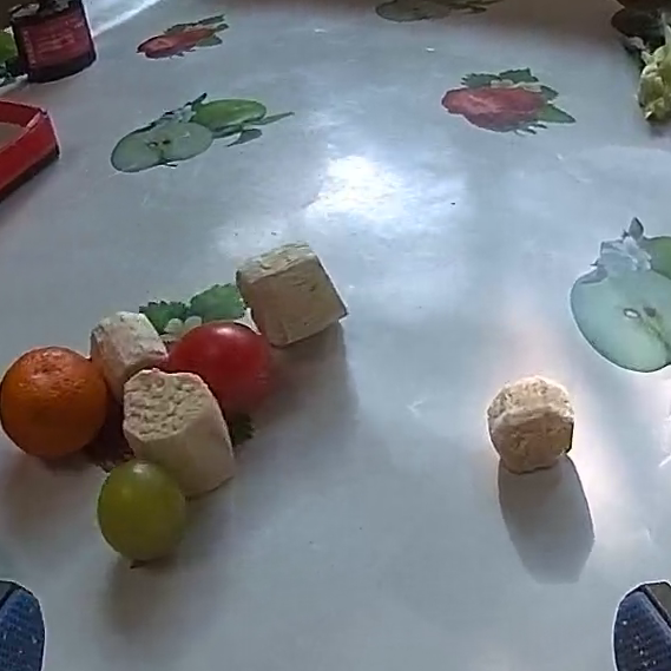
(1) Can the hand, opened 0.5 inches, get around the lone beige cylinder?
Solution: no
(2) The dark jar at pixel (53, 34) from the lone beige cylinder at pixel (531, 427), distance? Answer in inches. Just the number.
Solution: 18.0
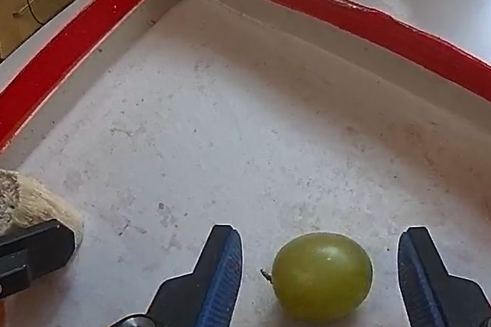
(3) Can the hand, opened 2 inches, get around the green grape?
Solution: yes
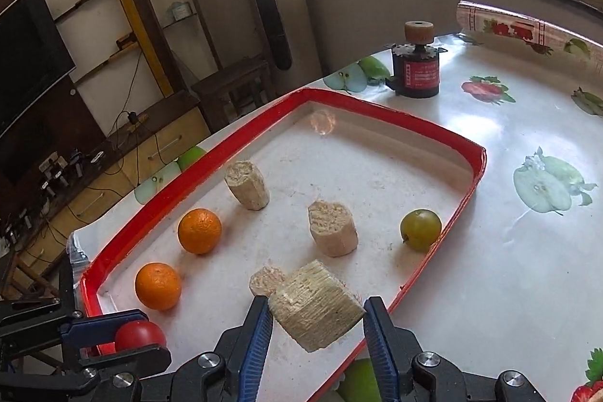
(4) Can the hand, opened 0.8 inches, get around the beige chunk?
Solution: no
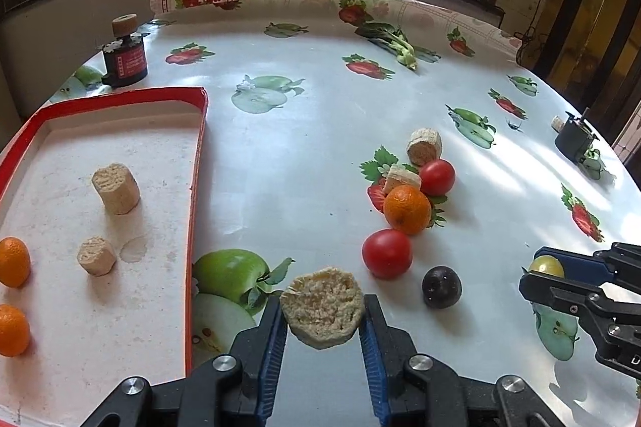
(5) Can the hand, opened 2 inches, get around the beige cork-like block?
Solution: yes
